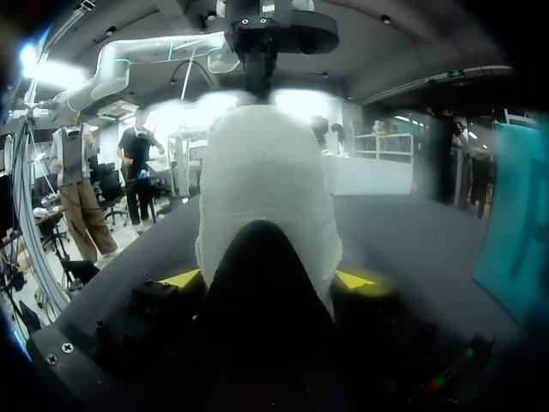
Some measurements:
Prompt: Tell me if pixel (136,322) is farther away than pixel (141,90). Return a boolean.
Response: false

Prompt: Measure the straight-line distance from pixel (325,86) to pixel (136,322). Give it in m. Roughly is fine. Answer in a sentence.
Response: The actual distance between pixel (325,86) and pixel (136,322) is close to 5.4 m.

Prompt: Tell me the distance between the camera and pixel (181,79). Give it in m. Roughly is fine. Answer in a sentence.
Response: Pixel (181,79) has a depth from the camera of 3.2 m.

Prompt: From the camera, how far is pixel (377,142) in m? Roughly is fine. Answer in a sentence.
Response: Pixel (377,142) has a depth from the camera of 3.5 m.

Prompt: Okay, pixel (251,215) versus pixel (325,86): which one's closer to the camera? Answer in a sentence.
Response: Between pixel (325,86) and pixel (251,215), the nearer to the camera turns out to be pixel (251,215).

Prompt: Give me the range from the camera to pixel (315,91). Give it in m. Roughly is fine. Answer in a sentence.
Response: The scene depth at pixel (315,91) is 4.0 m.

